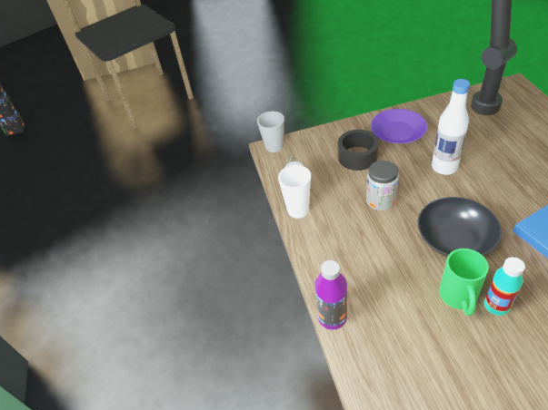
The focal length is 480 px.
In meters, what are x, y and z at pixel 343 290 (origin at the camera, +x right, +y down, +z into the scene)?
(0.117, 0.145, 0.822)

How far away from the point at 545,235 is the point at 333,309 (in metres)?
0.467

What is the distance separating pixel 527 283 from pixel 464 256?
0.147 metres

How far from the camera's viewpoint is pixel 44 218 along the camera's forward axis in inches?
92.36

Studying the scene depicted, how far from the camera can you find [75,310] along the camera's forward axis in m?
1.966

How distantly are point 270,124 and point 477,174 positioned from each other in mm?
516

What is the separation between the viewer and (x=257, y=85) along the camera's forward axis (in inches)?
114.44

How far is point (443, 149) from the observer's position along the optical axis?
1085 millimetres

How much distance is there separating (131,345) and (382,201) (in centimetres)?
122.6

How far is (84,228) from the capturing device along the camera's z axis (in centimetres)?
227.2

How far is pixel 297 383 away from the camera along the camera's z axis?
166.9cm

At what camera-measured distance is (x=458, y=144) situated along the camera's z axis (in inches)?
42.08

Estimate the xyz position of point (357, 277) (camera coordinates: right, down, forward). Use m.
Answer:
(0.168, 0.145, 0.974)

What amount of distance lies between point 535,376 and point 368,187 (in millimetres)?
465

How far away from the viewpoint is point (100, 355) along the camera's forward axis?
71.68 inches

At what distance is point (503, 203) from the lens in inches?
41.69

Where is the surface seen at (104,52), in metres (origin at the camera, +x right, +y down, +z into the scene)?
(-0.869, -0.784, 2.452)
